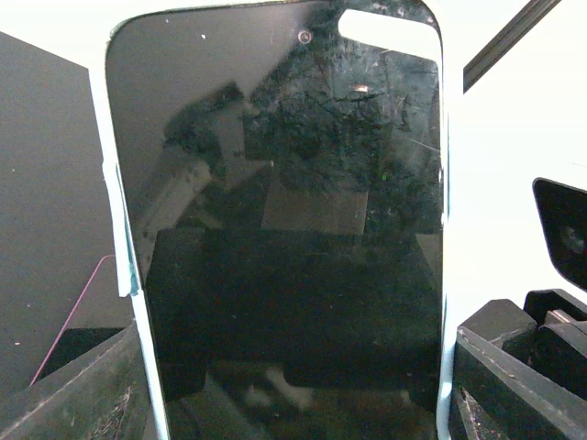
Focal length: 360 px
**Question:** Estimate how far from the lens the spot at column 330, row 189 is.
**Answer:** 7.5 cm

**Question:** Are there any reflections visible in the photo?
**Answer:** Yes, the glossy dark screen in the centre shows clear reflections of its surroundings.

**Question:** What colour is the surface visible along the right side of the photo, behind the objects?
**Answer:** White

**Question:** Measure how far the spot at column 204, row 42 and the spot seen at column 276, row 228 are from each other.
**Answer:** 4.1 cm

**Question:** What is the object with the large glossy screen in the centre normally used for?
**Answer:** Making calls and running apps

